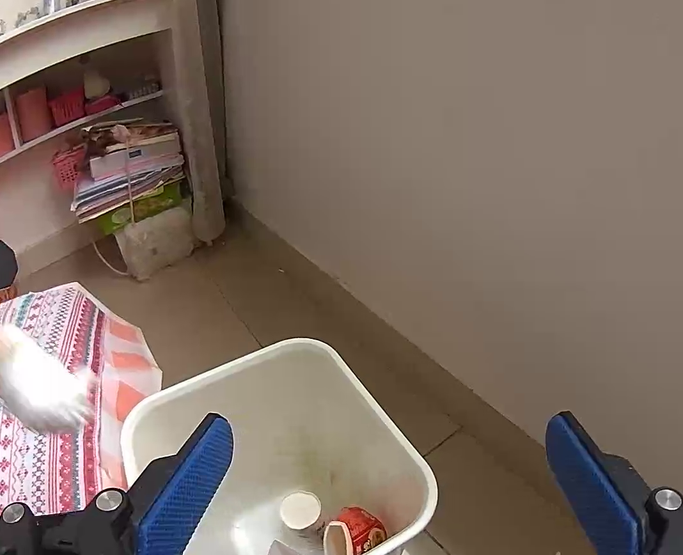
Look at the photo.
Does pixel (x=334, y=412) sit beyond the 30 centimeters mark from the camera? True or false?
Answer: true
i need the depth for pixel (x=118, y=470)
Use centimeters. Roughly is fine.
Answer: 30 centimeters
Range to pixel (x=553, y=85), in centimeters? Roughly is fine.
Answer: 30 centimeters
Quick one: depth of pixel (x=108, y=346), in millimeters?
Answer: 492 millimeters
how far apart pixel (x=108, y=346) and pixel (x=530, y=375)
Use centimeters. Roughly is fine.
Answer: 58 centimeters
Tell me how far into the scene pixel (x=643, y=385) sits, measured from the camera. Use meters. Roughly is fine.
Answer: 0.30 meters
